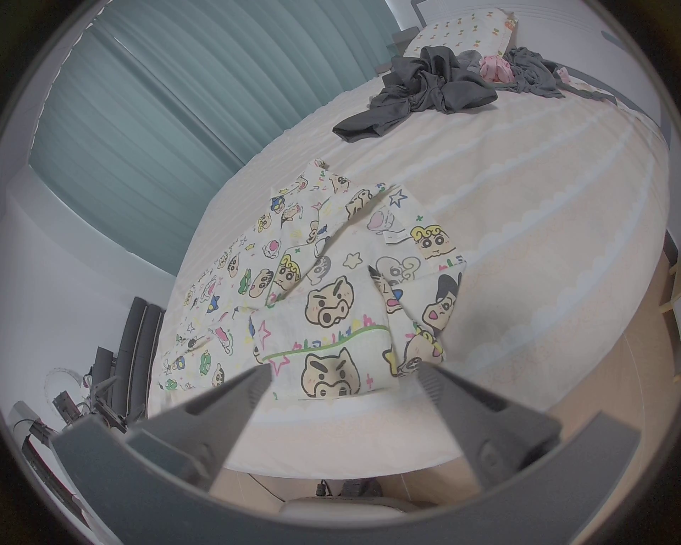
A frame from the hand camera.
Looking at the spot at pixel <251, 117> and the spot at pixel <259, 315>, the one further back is the spot at pixel <251, 117>.
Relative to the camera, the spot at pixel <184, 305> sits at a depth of 44.2 cm.
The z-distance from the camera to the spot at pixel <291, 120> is 110.2 cm.
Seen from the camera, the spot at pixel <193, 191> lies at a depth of 126.0 cm.
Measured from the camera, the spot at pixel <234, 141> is 109.3 cm away.
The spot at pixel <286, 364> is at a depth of 14.4 cm.
